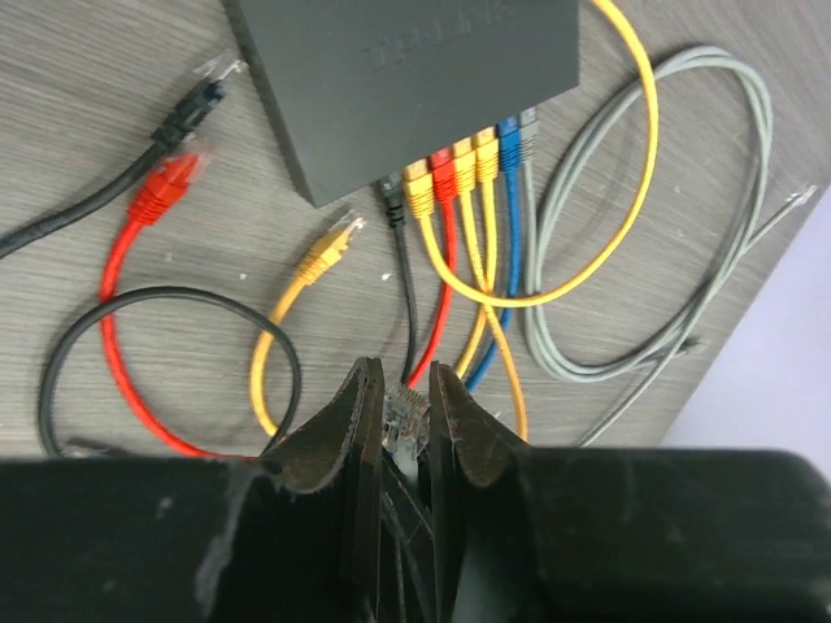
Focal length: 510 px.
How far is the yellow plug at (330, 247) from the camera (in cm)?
24.9
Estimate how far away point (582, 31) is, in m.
0.284
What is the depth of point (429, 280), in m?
0.311
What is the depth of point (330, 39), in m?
0.192
